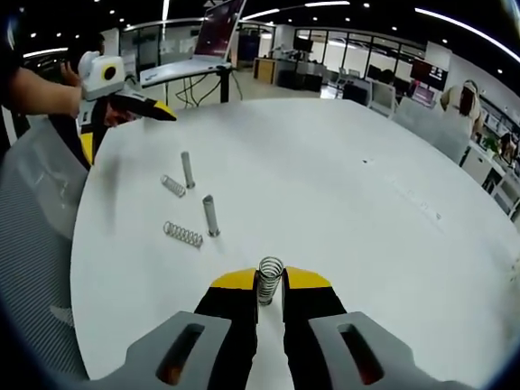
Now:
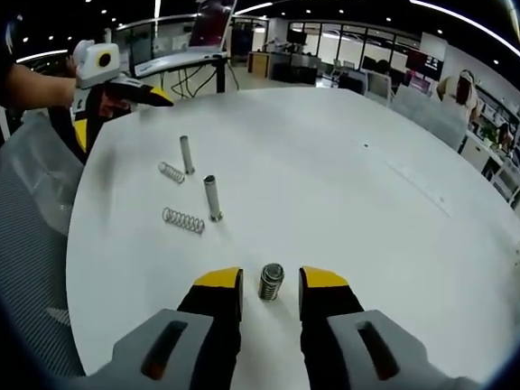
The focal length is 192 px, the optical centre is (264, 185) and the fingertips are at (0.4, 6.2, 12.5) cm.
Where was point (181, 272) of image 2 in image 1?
[180, 282]
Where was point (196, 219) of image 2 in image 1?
[195, 234]
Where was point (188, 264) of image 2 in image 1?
[186, 276]
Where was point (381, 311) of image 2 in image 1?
[365, 313]
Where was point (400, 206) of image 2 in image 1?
[395, 223]
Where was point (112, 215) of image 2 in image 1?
[116, 224]
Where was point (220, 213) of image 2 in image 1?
[218, 229]
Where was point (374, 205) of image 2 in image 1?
[368, 223]
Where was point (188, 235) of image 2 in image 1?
[187, 248]
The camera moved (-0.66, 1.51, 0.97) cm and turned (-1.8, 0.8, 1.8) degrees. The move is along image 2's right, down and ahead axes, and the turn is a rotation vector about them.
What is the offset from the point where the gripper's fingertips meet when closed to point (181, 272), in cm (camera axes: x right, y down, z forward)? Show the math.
Same point in image 1: (180, 282)
Lens distortion: too large to triangulate
Depth ≈ 15.8 cm
Right of the camera ≈ -8.0 cm
Down from the camera ≈ 8.3 cm
From the fingertips = (right, down, depth) − fingertips = (-8.0, 8.3, 15.8) − (0.4, 6.2, 12.5) = (-8.4, 2.1, 3.3) cm
Between the fingers? no
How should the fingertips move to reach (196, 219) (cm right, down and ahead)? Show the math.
Same point in image 1: (195, 234)
Lens distortion: too large to triangulate
Depth ≈ 20.0 cm
Right of the camera ≈ -7.5 cm
Down from the camera ≈ 3.7 cm
From the fingertips = (right, down, depth) − fingertips = (-7.5, 3.7, 20.0) − (0.4, 6.2, 12.5) = (-7.9, -2.5, 7.5) cm
Between the fingers? no
